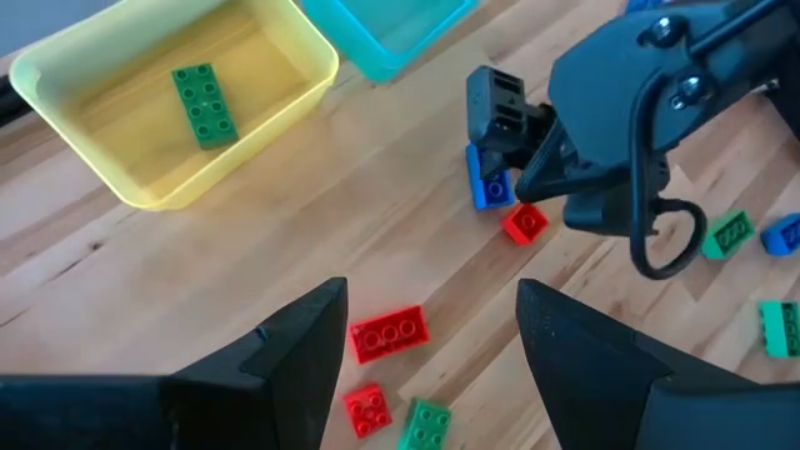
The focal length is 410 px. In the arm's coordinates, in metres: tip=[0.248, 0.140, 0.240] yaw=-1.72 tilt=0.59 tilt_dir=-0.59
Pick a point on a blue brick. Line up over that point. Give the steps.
Blue brick: pixel (493, 193)
Spot straight below the gripper: (337, 301)
Offset right in the image ≈ 0.145 m
Offset up in the image ≈ 0.103 m
Image right, in the arm's axes = (cos(yaw), sin(yaw)) = (cos(-1.72), sin(-1.72)) = (-0.149, -0.989)
Image up, in the arm's axes = (-sin(yaw), cos(yaw)) = (0.989, -0.149)
Move = offset right × image right + offset up × image up = 0.145 × (-0.149, -0.989) + 0.103 × (0.989, -0.149) = (0.080, -0.159) m
Target = tip + move = (0.248, 0.140) + (0.080, -0.159) = (0.328, -0.019) m
Length of the move = √(0.080² + (-0.159)²) = 0.178 m
Lined up before moving (within 0.02 m)? 0.178 ≥ 0.02, so no
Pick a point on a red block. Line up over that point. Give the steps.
Red block: pixel (384, 335)
Spot straight below the gripper: (337, 301)
Offset right in the image ≈ 0.039 m
Offset up in the image ≈ -0.029 m
Image right, in the arm's axes = (cos(yaw), sin(yaw)) = (cos(-1.72), sin(-1.72)) = (-0.149, -0.989)
Image up, in the arm's axes = (-sin(yaw), cos(yaw)) = (0.989, -0.149)
Move = offset right × image right + offset up × image up = 0.039 × (-0.149, -0.989) + (-0.029) × (0.989, -0.149) = (-0.034, -0.034) m
Target = tip + move = (0.248, 0.140) + (-0.034, -0.034) = (0.214, 0.106) m
Length of the move = √((-0.034)² + (-0.034)²) = 0.048 m
Lined up before moving (within 0.02 m)? 0.048 ≥ 0.02, so no
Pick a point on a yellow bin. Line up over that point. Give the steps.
Yellow bin: pixel (93, 79)
Spot straight below the gripper: (337, 301)
Offset right in the image ≈ -0.194 m
Offset up in the image ≈ 0.168 m
Image right, in the arm's axes = (cos(yaw), sin(yaw)) = (cos(-1.72), sin(-1.72)) = (-0.149, -0.989)
Image up, in the arm's axes = (-sin(yaw), cos(yaw)) = (0.989, -0.149)
Move = offset right × image right + offset up × image up = -0.194 × (-0.149, -0.989) + 0.168 × (0.989, -0.149) = (0.195, 0.167) m
Target = tip + move = (0.248, 0.140) + (0.195, 0.167) = (0.443, 0.307) m
Length of the move = √(0.195² + 0.167²) = 0.257 m
Lined up before moving (within 0.02 m)? 0.257 ≥ 0.02, so no
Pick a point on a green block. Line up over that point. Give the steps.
Green block: pixel (213, 124)
Spot straight below the gripper: (337, 301)
Offset right in the image ≈ -0.106 m
Offset up in the image ≈ 0.140 m
Image right, in the arm's axes = (cos(yaw), sin(yaw)) = (cos(-1.72), sin(-1.72)) = (-0.149, -0.989)
Image up, in the arm's axes = (-sin(yaw), cos(yaw)) = (0.989, -0.149)
Move = offset right × image right + offset up × image up = -0.106 × (-0.149, -0.989) + 0.140 × (0.989, -0.149) = (0.154, 0.084) m
Target = tip + move = (0.248, 0.140) + (0.154, 0.084) = (0.402, 0.224) m
Length of the move = √(0.154² + 0.084²) = 0.175 m
Lined up before moving (within 0.02 m)? 0.175 ≥ 0.02, so no
